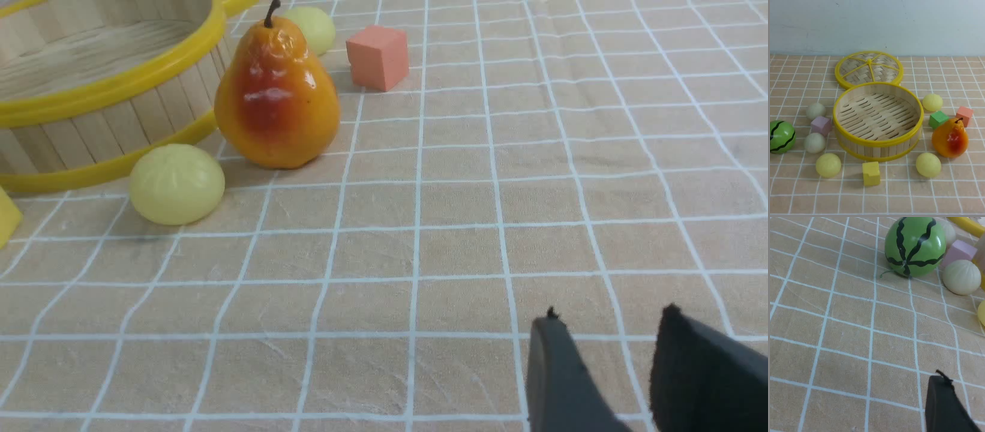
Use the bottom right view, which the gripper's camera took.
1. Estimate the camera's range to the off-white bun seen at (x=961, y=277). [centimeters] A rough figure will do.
37
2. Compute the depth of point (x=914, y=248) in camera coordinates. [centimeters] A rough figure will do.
32
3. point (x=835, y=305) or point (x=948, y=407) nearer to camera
point (x=948, y=407)
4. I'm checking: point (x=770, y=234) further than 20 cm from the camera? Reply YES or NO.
YES
